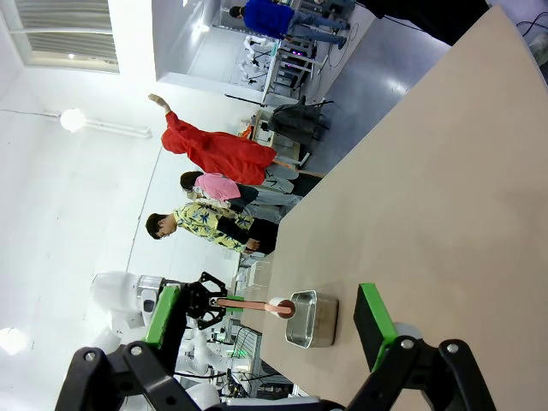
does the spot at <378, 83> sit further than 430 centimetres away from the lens No
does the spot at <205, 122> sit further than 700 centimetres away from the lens No
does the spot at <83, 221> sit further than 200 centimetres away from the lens Yes
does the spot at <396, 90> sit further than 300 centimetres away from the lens No
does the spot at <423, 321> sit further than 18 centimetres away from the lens Yes
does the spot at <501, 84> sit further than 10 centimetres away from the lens Yes
